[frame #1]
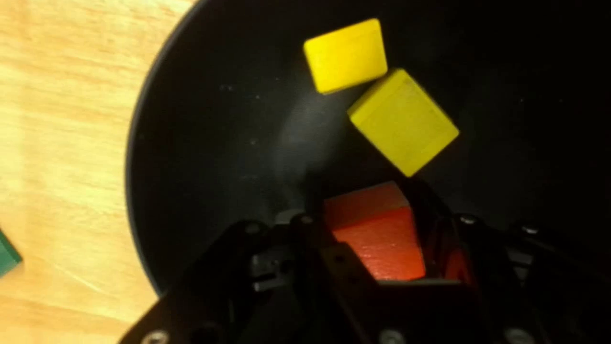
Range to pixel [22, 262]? Roughly 20.3cm.
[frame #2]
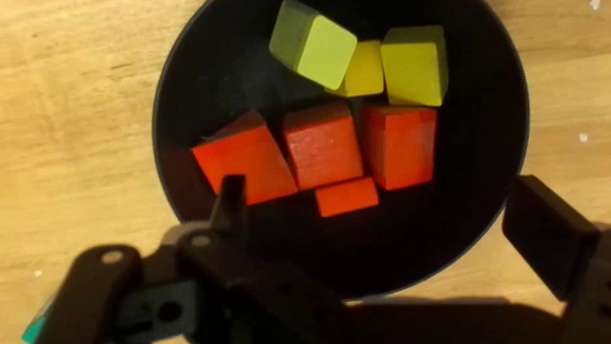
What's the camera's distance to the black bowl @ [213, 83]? Roughly 25.6cm.
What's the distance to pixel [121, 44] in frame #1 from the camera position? Roughly 15.8cm.
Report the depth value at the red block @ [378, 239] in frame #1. Roughly 14.7cm.
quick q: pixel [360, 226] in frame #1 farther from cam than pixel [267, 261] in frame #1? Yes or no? Yes.
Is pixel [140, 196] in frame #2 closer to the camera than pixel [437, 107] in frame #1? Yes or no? No.
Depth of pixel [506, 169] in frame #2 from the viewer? Roughly 23.2cm.
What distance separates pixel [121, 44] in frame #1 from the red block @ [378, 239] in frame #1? Roughly 14.2cm.
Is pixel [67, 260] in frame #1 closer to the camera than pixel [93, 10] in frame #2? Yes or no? Yes.
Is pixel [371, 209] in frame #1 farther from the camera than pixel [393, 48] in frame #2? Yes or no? No.
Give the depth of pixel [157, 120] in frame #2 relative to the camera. Roughly 21.2cm.
